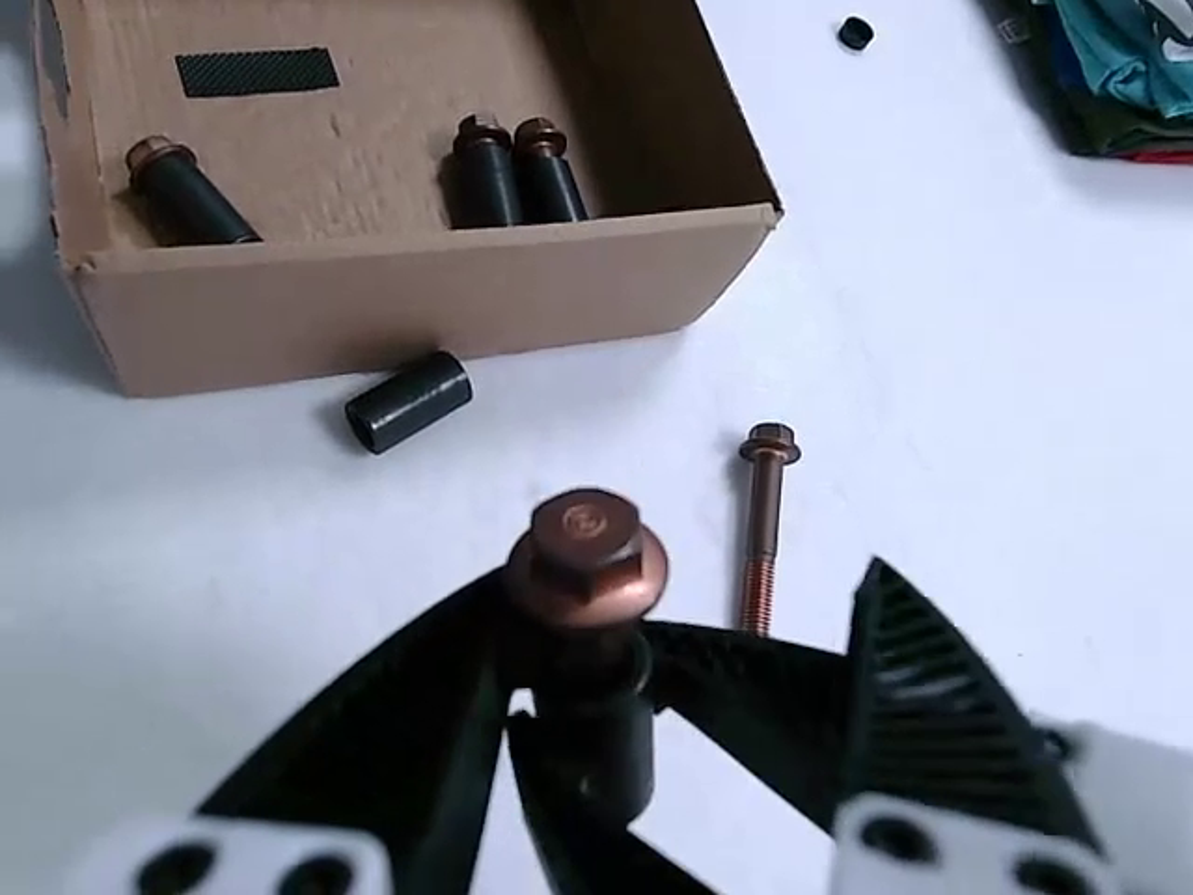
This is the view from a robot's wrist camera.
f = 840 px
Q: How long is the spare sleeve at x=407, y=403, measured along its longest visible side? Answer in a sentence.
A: I'd say 3.6 cm.
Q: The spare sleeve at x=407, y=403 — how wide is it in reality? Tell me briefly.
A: About 1.8 cm.
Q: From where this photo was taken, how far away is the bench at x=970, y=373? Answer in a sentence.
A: That's 33.9 cm.
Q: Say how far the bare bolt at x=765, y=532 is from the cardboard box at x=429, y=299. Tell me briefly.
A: Approximately 12.7 cm.
